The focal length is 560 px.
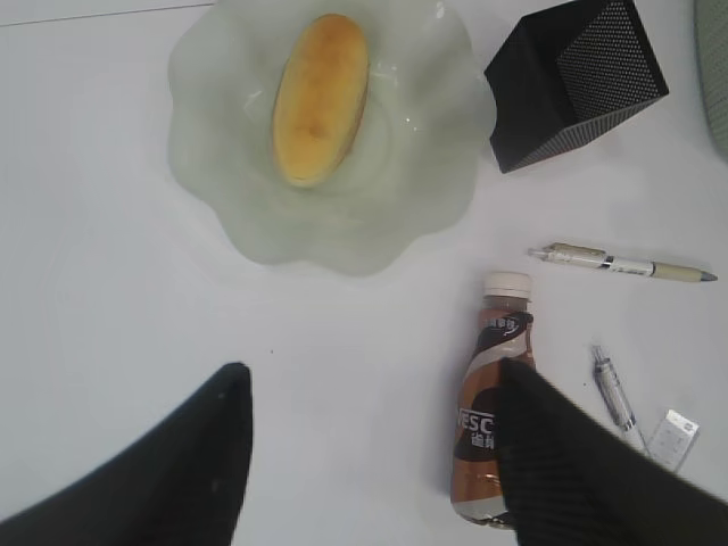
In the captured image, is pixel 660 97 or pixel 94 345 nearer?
pixel 660 97

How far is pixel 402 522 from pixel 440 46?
1.102ft

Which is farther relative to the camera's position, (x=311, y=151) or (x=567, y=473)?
(x=311, y=151)

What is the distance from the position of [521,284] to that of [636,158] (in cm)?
15.6

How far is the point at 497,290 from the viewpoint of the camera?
0.385 metres

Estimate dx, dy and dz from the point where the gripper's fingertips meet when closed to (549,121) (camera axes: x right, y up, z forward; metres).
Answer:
(0.109, 0.112, 0.217)

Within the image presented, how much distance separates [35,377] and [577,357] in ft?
1.272

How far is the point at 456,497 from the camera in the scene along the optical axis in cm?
36.8

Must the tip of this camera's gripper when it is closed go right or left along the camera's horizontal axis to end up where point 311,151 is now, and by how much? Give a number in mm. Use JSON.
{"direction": "left", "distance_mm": 36}

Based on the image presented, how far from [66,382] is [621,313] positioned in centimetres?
40.6

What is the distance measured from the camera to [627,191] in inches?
17.32

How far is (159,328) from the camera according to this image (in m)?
0.399

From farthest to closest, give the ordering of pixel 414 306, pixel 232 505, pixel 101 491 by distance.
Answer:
pixel 414 306 → pixel 232 505 → pixel 101 491

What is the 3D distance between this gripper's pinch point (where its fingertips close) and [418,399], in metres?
0.300

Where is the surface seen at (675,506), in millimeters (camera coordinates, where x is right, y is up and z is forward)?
(38, -31, 69)

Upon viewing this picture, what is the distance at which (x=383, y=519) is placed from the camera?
399 mm

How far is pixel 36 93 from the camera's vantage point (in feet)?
1.339

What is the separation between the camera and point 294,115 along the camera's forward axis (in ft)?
1.169

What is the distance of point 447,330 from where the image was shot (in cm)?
41.7

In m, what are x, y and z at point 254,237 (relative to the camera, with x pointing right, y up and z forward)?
(-0.072, 0.011, 0.367)

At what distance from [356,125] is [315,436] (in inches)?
8.67

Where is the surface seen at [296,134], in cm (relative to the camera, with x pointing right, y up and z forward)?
(-4.3, 7.6, 35.5)

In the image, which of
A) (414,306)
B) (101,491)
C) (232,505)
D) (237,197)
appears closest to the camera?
(101,491)

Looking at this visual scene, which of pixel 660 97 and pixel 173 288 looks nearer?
pixel 660 97

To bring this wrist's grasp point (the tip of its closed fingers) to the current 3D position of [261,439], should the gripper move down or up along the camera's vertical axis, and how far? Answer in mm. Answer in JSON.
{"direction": "down", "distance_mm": 99}

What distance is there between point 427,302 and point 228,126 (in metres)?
0.192

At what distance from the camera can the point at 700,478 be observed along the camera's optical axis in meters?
0.422
